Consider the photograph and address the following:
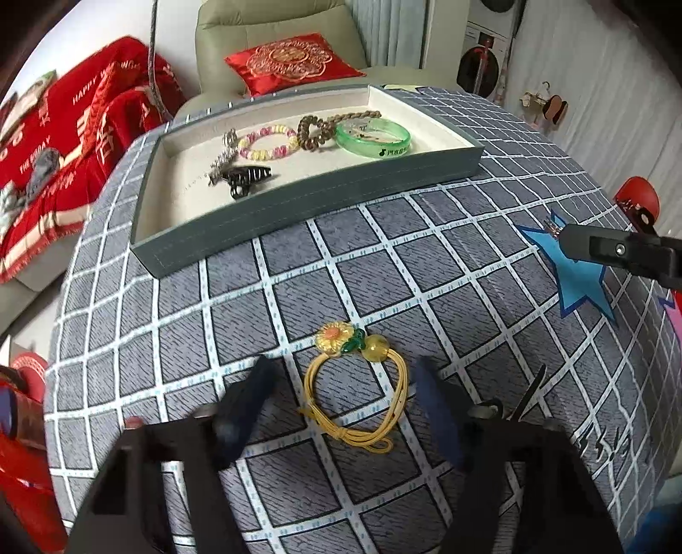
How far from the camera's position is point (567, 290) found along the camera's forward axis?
0.152m

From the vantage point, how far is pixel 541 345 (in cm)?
12.9

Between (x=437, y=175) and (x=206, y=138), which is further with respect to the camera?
(x=206, y=138)

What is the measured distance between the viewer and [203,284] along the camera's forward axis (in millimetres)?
148

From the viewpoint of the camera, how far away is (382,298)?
0.146 meters

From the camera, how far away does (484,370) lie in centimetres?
12.3

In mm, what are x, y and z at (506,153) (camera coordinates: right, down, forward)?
(216, -184, 265)

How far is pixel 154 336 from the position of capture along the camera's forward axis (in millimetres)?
129

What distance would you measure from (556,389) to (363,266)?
14.6cm

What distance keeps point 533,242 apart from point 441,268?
0.102m

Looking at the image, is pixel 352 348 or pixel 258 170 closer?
pixel 352 348

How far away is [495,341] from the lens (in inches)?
5.17

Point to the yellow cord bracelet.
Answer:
[356, 383]

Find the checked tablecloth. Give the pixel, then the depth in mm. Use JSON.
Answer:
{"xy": [426, 264], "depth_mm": 159}

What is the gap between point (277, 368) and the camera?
123mm

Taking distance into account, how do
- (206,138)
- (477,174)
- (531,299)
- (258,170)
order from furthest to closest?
1. (206,138)
2. (477,174)
3. (258,170)
4. (531,299)

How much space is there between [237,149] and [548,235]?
310 millimetres

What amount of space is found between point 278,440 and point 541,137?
0.597 metres

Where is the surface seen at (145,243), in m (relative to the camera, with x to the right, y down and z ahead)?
(-0.118, -0.029, 0.122)
